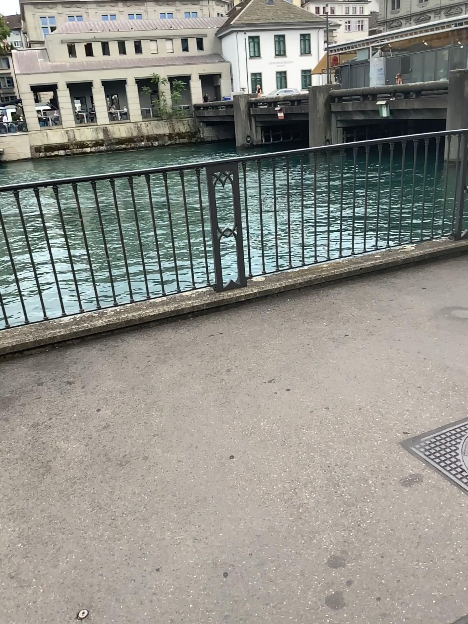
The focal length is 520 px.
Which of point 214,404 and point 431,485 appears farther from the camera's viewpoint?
point 214,404

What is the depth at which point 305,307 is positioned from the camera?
4051 millimetres

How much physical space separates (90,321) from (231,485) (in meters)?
2.04

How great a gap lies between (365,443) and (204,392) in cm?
97

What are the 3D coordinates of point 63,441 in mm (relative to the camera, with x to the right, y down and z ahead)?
(-854, 686, 2617)

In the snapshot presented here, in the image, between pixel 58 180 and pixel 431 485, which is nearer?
pixel 431 485

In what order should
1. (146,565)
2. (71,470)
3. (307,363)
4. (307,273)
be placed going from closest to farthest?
1. (146,565)
2. (71,470)
3. (307,363)
4. (307,273)

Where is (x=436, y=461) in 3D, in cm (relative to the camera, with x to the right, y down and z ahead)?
(87, 67, 223)

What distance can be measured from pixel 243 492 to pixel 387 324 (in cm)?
191

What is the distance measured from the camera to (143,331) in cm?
383

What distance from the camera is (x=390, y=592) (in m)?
1.67

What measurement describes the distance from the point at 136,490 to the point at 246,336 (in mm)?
1586

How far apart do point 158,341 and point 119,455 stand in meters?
1.27

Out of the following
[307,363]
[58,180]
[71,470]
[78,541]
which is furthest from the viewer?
[58,180]

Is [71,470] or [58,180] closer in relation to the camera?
[71,470]

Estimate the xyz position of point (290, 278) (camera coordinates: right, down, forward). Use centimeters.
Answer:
(50, -24, 454)

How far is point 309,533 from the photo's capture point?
6.31ft

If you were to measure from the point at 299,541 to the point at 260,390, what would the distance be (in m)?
1.12

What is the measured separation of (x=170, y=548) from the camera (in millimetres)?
1921

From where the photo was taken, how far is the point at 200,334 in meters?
3.72

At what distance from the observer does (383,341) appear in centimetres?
339

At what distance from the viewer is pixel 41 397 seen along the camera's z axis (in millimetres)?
3055

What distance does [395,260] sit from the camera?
4.82 metres
